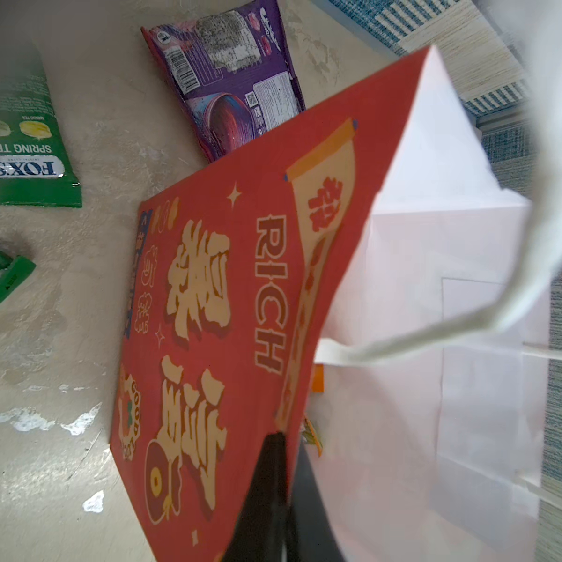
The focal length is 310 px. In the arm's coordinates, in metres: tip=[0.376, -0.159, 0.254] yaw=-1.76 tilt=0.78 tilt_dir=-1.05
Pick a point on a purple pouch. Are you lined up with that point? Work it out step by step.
Purple pouch: at (223, 59)
Spot straight below the gripper: (232, 417)
Error right in the picture ≈ 0.082 m (as if seen from straight overhead; perspective puts the point's pixel left of the landing spot)
Error up in the picture ≈ 0.246 m
Picture right, in the arm's axes = (cos(yaw), sin(yaw)) = (cos(-1.76), sin(-1.76)) = (-0.188, -0.982)
Picture up, in the arm's axes = (-sin(yaw), cos(yaw)) = (0.982, -0.188)
Move = error right × picture right + error up × picture up = 0.082 × (-0.188, -0.982) + 0.246 × (0.982, -0.188) = (0.226, -0.127) m
Goal = tip + move = (0.376, -0.159) + (0.226, -0.127) = (0.602, -0.286) m
Distance to move = √(0.226² + (-0.127)²) = 0.259 m
Lined up (within 0.02 m)? 0.259 ≥ 0.02, so no
